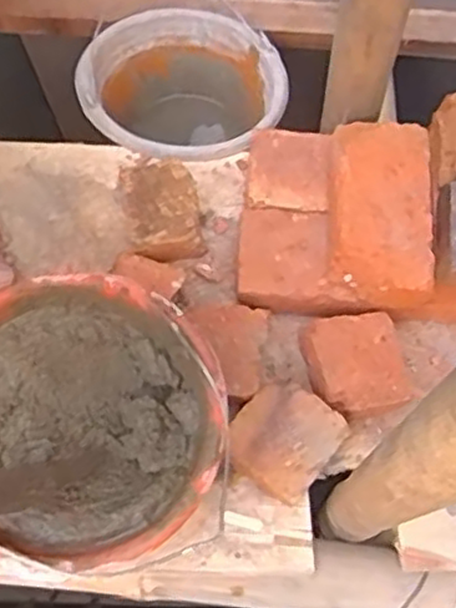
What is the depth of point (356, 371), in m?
0.723
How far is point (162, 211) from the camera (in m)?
0.772
